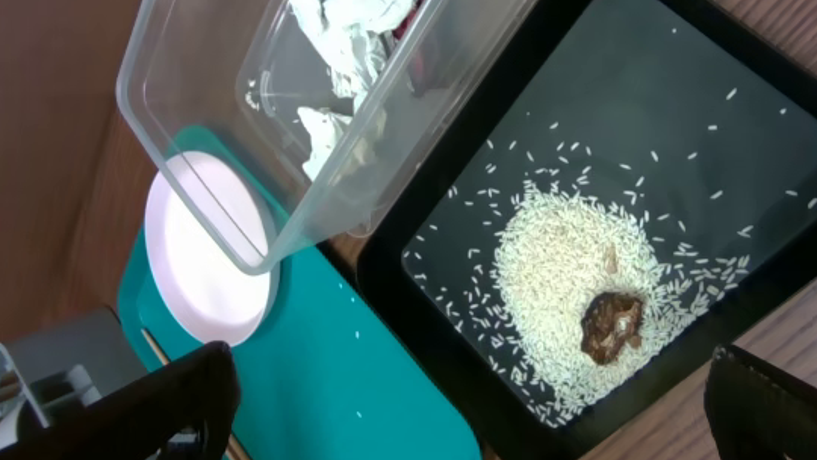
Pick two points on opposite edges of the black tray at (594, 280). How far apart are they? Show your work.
True size: about 29.3 cm
Edge pixels: (482, 437), (766, 43)
Size in pixels = sqrt((766 - 482)^2 + (437 - 43)^2) = 486 px
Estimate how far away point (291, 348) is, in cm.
44.9
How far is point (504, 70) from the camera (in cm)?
30.4
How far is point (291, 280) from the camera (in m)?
0.436
